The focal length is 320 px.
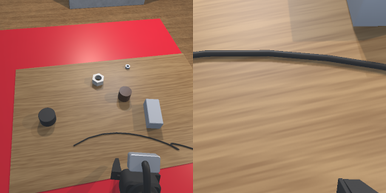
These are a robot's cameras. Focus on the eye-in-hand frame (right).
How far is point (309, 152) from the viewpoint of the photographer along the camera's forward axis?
0.553 ft

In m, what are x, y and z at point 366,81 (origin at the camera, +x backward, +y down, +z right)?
(-0.196, -0.009, 0.044)

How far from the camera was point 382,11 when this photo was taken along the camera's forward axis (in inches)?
8.19

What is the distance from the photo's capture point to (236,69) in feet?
0.628

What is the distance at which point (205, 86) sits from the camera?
7.20 inches

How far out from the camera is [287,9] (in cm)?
22.2

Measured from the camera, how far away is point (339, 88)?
0.192 m

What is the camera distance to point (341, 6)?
0.228 m

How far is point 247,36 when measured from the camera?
0.206 meters

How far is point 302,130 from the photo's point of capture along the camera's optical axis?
17.5 cm

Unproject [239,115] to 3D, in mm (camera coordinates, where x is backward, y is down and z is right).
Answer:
(-176, 10, -27)
